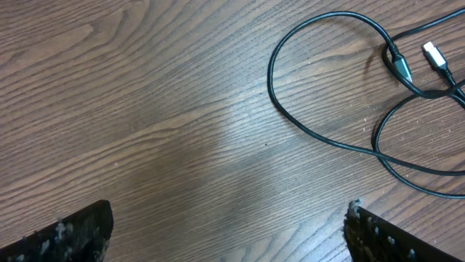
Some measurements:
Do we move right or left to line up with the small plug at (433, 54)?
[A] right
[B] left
[A] right
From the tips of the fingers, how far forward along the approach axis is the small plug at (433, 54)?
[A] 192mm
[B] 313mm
[A] 192mm
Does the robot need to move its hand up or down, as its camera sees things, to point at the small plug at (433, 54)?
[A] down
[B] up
[B] up
